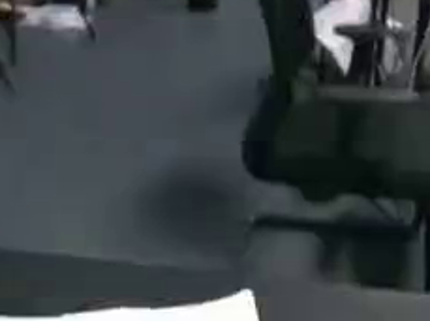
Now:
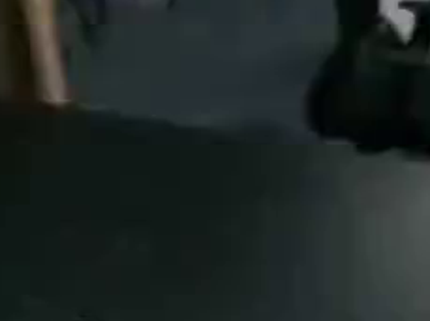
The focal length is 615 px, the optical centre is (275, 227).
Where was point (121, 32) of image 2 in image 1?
[36, 72]
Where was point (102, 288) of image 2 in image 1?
out of view
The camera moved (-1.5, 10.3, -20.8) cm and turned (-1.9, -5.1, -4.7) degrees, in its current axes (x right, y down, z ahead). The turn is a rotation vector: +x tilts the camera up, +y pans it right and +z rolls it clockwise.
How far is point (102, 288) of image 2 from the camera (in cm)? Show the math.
In image 1: out of view, so can't triangulate
Depth ≈ 40.2 cm
